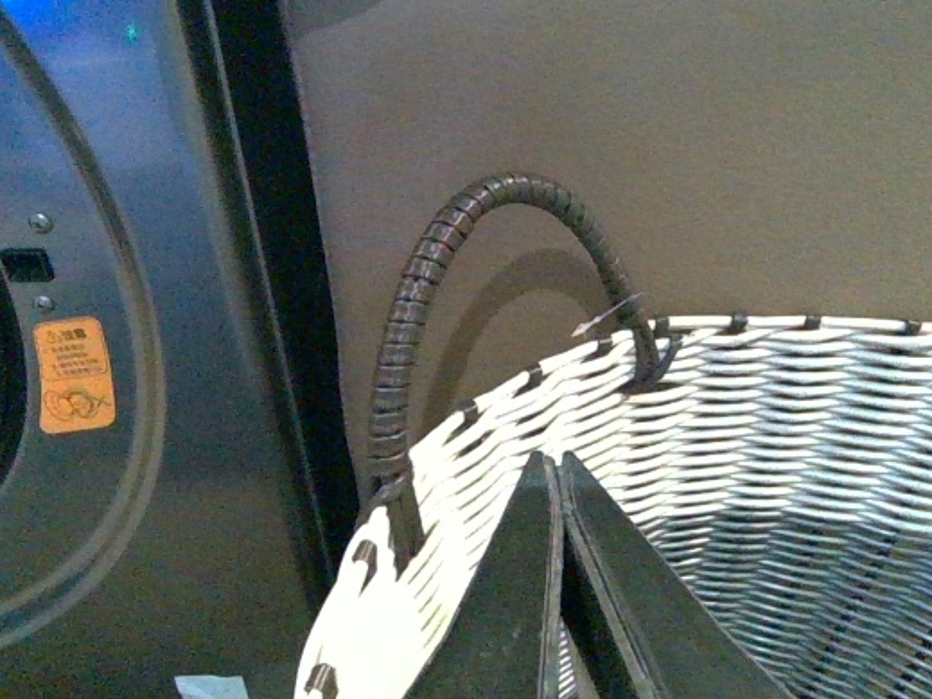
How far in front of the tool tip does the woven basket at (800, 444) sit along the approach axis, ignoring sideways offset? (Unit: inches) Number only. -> 7.3
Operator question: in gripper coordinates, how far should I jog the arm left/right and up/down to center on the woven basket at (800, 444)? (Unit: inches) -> 5.7 right, then 6.1 down
